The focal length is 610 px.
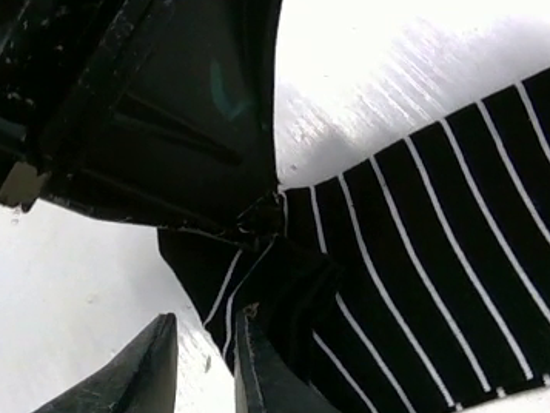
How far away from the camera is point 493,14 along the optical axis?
0.664 feet

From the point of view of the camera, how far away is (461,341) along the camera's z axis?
0.540 feet

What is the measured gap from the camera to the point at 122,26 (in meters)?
0.106

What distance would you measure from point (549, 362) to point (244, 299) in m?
0.083

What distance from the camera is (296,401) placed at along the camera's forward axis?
92 mm

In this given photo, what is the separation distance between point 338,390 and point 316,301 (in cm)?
2.6

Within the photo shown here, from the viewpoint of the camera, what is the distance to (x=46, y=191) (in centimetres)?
12.3

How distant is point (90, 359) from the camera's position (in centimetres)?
19.8

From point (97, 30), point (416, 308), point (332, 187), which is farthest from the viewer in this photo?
point (332, 187)

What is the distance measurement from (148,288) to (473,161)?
0.110 metres

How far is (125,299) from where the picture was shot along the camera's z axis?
0.203 meters

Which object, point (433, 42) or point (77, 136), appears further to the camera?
point (433, 42)

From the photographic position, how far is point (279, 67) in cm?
22.0

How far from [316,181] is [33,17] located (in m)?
0.118

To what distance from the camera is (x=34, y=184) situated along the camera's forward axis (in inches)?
4.26

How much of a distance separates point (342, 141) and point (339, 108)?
0.012m

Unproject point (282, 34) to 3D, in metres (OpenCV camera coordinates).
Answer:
(0.002, -0.062, 0.225)

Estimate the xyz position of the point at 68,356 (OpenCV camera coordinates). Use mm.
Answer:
(-72, 52, 201)

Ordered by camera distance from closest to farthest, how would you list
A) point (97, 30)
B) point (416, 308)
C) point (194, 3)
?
point (97, 30)
point (194, 3)
point (416, 308)

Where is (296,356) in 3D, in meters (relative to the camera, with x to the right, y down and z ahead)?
(0.006, 0.044, 0.174)

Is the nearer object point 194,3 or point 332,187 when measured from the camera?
point 194,3

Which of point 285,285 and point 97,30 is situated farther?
point 285,285
